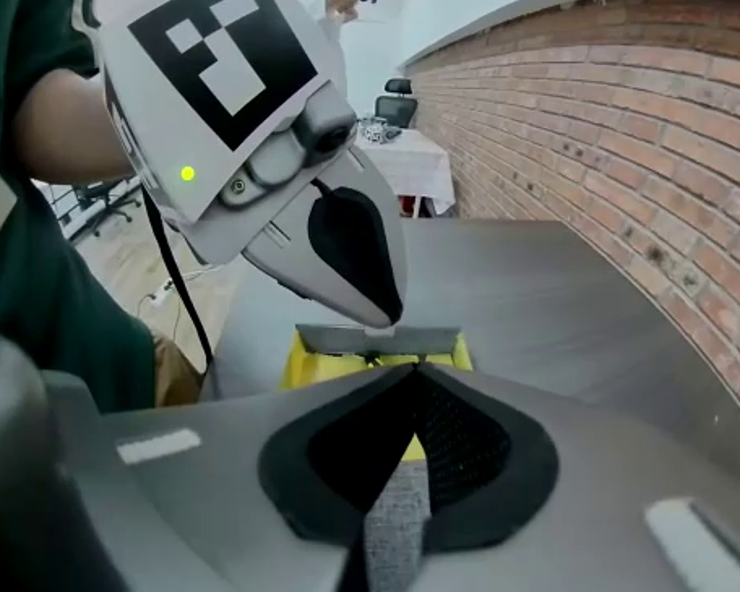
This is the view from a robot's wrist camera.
Comparing the spot at pixel (487, 182) and the spot at pixel (263, 302), the more distant object is the spot at pixel (487, 182).
Along the camera's viewing axis, the spot at pixel (568, 122) is 44.4 cm out.
From the lens, the spot at pixel (435, 174) is about 114.1 cm away.
